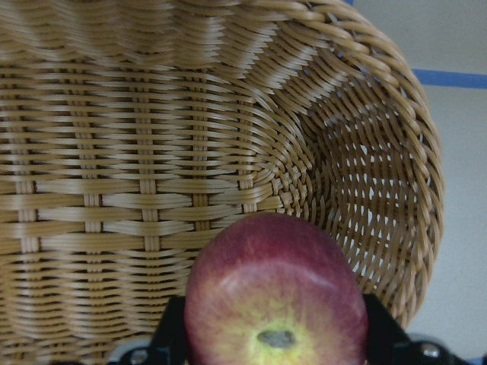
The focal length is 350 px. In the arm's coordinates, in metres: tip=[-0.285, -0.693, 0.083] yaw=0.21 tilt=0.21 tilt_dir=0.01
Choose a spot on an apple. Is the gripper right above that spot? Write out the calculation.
Apple: at (275, 298)
Going straight down, the gripper lands at: (271, 309)
Error right in the picture ≈ -0.010 m
Error up in the picture ≈ 0.027 m
Picture right, in the arm's axes = (cos(yaw), sin(yaw)) = (cos(0.21), sin(0.21)) = (0.978, 0.208)
Picture up, in the arm's axes = (-sin(yaw), cos(yaw)) = (-0.208, 0.978)
Move = error right × picture right + error up × picture up = -0.010 × (0.978, 0.208) + 0.027 × (-0.208, 0.978) = (-0.015, 0.024) m
New position = tip + move = (-0.285, -0.693) + (-0.015, 0.024) = (-0.300, -0.669) m
Length of the move = √((-0.015)² + 0.024²) = 0.028 m
Lined up (within 0.02 m)? 0.028 ≥ 0.02, so no
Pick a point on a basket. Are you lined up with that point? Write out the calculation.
Basket: at (161, 121)
Going straight down, the gripper lands at: (271, 309)
Error right in the picture ≈ -0.046 m
Error up in the picture ≈ 0.086 m
Picture right, in the arm's axes = (cos(yaw), sin(yaw)) = (cos(0.21), sin(0.21)) = (0.978, 0.208)
Picture up, in the arm's axes = (-sin(yaw), cos(yaw)) = (-0.208, 0.978)
Move = error right × picture right + error up × picture up = -0.046 × (0.978, 0.208) + 0.086 × (-0.208, 0.978) = (-0.063, 0.075) m
New position = tip + move = (-0.285, -0.693) + (-0.063, 0.075) = (-0.348, -0.618) m
Length of the move = √((-0.063)² + 0.075²) = 0.098 m
Lined up (within 0.02 m)? 0.098 ≥ 0.02, so no
